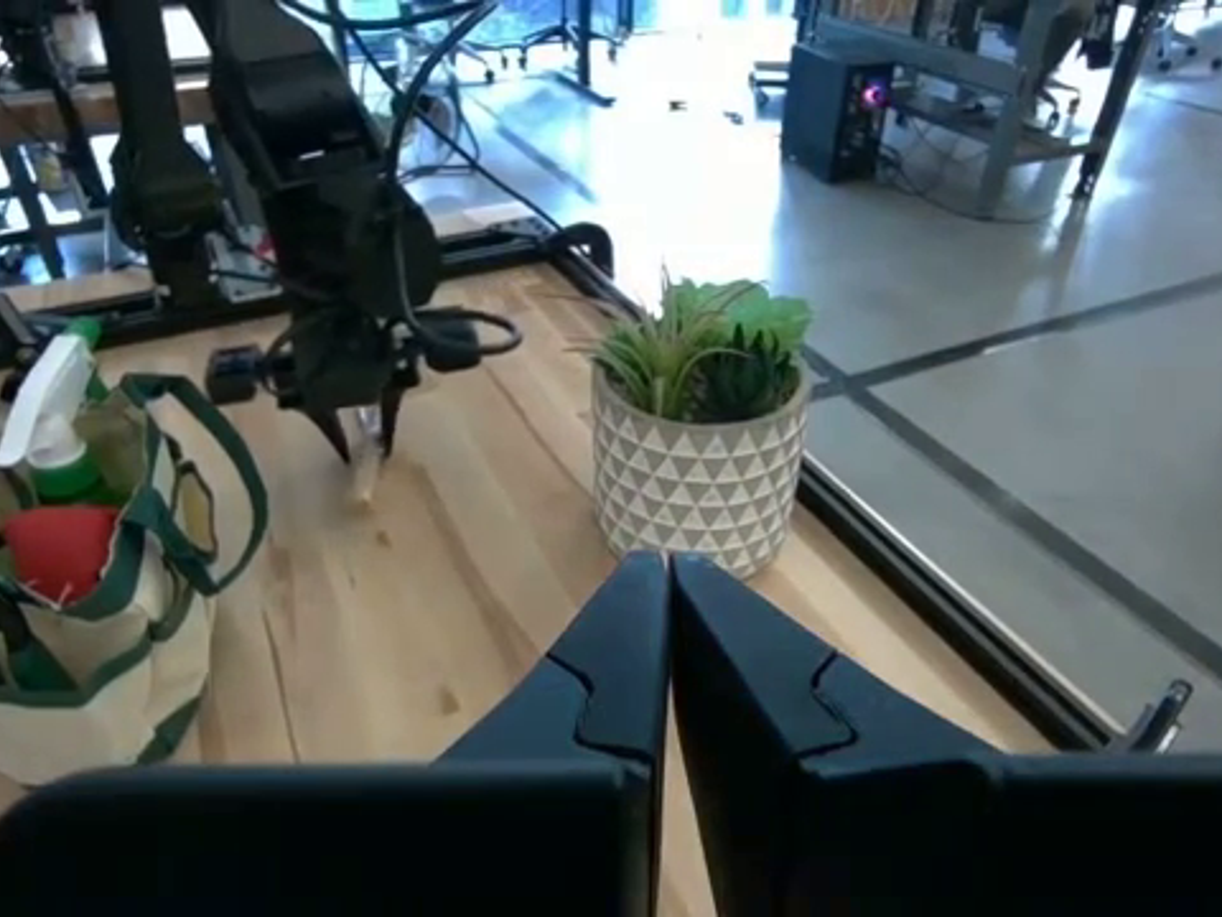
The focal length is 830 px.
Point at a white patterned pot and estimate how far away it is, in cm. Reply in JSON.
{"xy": [693, 480], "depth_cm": 46.7}
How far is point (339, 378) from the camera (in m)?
0.518
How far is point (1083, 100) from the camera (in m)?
3.478
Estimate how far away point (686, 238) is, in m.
3.063
